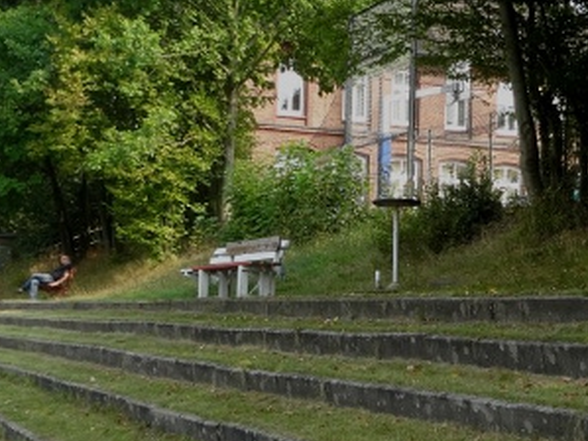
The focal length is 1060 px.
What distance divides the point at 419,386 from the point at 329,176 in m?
16.3

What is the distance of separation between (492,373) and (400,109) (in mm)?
32455

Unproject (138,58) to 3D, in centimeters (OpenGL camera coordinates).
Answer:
(-365, 383, -2622)

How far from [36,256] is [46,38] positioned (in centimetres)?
1066

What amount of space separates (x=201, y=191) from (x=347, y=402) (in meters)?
22.9

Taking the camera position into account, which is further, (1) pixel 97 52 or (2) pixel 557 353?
(1) pixel 97 52

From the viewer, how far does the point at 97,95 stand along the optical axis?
28899 mm

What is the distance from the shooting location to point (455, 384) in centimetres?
670

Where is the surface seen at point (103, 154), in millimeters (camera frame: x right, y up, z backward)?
(-4554, 1548, -26440)

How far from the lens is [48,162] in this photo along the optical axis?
32.9m

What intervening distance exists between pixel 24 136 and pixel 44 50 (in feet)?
9.66

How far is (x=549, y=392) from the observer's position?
600cm

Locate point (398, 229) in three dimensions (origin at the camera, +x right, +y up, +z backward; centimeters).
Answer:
(154, -14, -1557)

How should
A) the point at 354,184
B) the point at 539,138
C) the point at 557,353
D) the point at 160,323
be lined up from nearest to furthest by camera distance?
1. the point at 557,353
2. the point at 160,323
3. the point at 539,138
4. the point at 354,184

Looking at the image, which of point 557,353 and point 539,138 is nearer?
point 557,353

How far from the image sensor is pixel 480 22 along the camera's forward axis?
16942 mm

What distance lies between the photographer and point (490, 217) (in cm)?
1615

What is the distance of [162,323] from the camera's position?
14.0m

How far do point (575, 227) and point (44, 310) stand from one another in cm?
1307

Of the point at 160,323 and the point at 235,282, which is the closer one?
the point at 160,323

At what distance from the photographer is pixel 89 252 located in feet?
112

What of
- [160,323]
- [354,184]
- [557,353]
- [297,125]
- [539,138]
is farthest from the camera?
[297,125]

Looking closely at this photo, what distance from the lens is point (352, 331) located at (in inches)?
369
